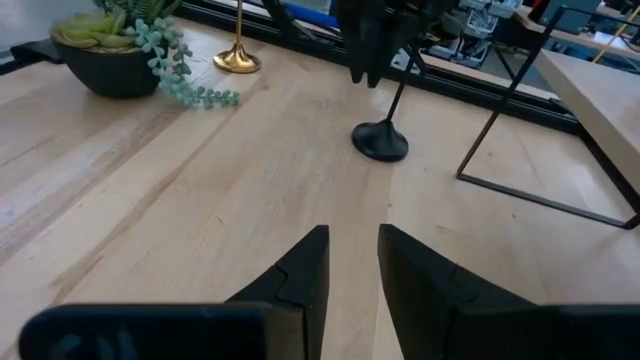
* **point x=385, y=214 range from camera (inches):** 12
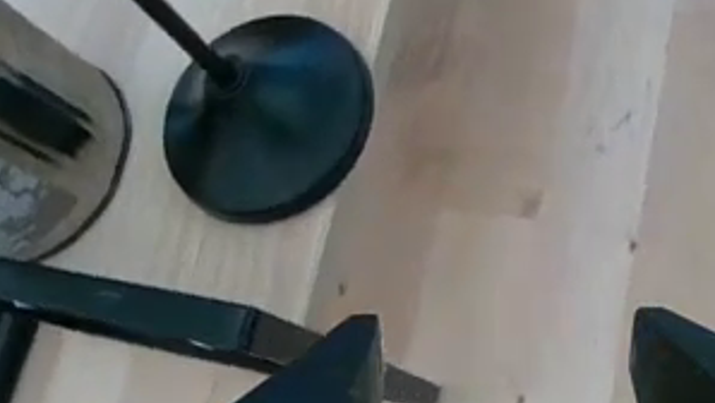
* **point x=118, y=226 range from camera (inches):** 10
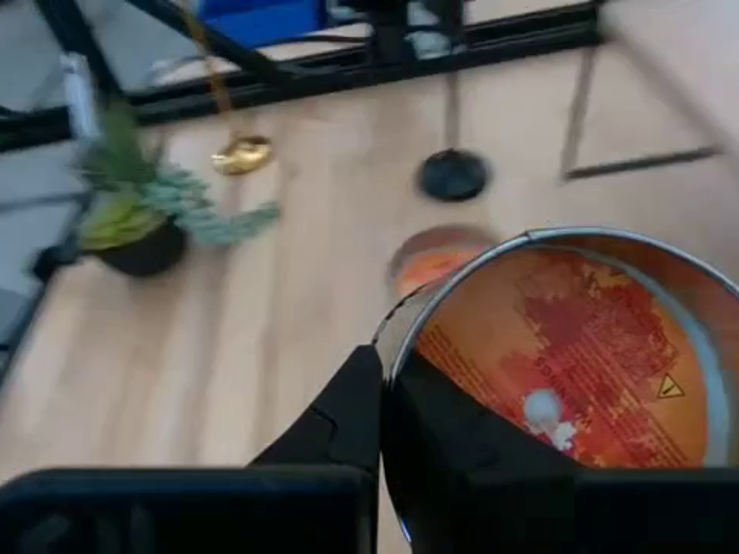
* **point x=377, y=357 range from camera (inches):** 4
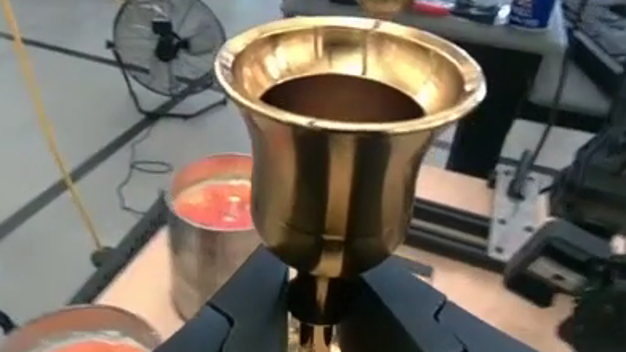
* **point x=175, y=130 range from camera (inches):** 95
